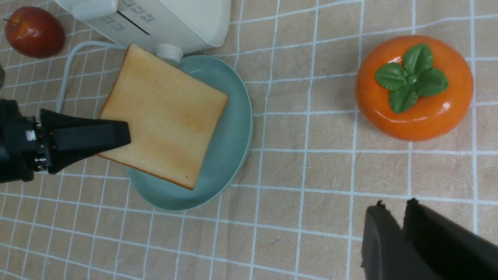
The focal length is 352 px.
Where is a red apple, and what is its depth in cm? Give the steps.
Position in the image: (35, 31)
Edges: (15, 49), (54, 17)
Span in pixels = √((54 − 15)² + (49 − 17)²) = 50 px
True span ≈ 8.2 cm
Depth = focal length × true span / span in pixels = 352 × 8.2 / 50 = 57.7 cm
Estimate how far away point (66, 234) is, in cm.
51.6
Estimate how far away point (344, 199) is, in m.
0.335
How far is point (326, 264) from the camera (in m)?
0.330
